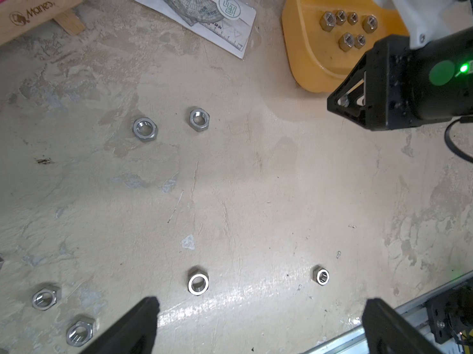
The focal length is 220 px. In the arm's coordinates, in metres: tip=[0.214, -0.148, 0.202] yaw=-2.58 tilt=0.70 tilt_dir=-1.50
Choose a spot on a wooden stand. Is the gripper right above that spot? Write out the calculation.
Wooden stand: at (16, 20)
Going straight down, the gripper lands at: (210, 250)
Offset right in the picture ≈ -0.172 m
Offset up in the picture ≈ 0.194 m
Picture right, in the arm's axes = (cos(yaw), sin(yaw)) = (cos(-2.58), sin(-2.58)) = (-0.846, -0.533)
Picture up, in the arm's axes = (-sin(yaw), cos(yaw)) = (0.533, -0.846)
Move = offset right × picture right + offset up × picture up = -0.172 × (-0.846, -0.533) + 0.194 × (0.533, -0.846) = (0.249, -0.072) m
Goal = tip + move = (0.214, -0.148) + (0.249, -0.072) = (0.463, -0.220) m
Distance to move = √(0.249² + (-0.072)²) = 0.259 m
Lined up (within 0.02 m)? 0.259 ≥ 0.02, so no
